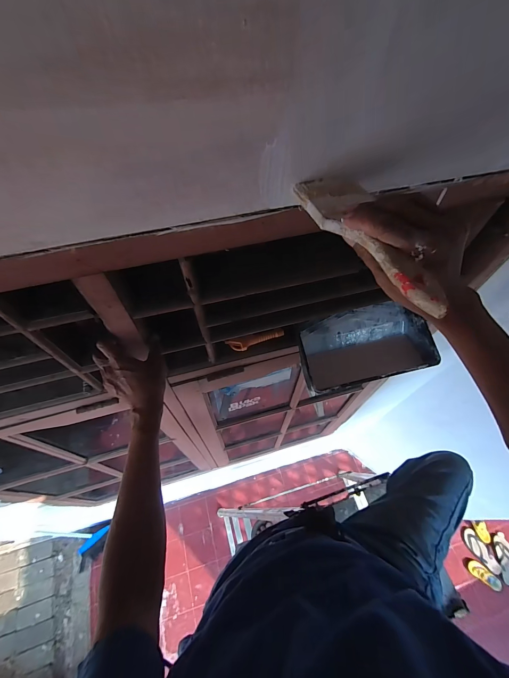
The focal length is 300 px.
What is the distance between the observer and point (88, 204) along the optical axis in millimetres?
269

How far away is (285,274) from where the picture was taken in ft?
1.72

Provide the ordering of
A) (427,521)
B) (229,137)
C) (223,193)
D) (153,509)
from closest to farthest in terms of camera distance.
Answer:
(229,137) → (223,193) → (153,509) → (427,521)

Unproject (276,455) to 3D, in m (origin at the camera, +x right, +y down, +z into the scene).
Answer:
(0.176, 0.925, 2.352)

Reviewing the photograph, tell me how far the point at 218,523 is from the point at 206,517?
10.1cm

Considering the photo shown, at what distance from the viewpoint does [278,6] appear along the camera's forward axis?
7.66 inches

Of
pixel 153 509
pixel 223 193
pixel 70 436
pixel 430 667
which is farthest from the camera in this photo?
pixel 70 436

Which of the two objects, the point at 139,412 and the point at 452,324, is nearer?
the point at 452,324

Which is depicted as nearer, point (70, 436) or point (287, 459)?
point (70, 436)

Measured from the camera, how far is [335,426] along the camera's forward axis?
1.61 meters

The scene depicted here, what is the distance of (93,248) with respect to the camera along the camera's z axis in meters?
0.32

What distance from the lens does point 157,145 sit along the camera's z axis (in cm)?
23.9

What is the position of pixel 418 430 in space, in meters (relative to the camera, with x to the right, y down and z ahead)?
(1.230, 0.684, 2.215)

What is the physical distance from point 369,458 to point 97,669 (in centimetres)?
252.8

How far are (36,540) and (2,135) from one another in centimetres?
269.8

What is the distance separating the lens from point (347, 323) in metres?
0.66

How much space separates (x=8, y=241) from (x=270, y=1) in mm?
287

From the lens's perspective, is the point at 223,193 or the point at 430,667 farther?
the point at 223,193

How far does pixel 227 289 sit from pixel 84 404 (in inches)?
15.30

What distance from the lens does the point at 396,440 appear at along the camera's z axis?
91.39 inches

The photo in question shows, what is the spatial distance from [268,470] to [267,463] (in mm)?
66

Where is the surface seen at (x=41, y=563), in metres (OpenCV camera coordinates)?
(-1.457, 1.533, 2.021)

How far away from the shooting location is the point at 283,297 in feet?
1.76
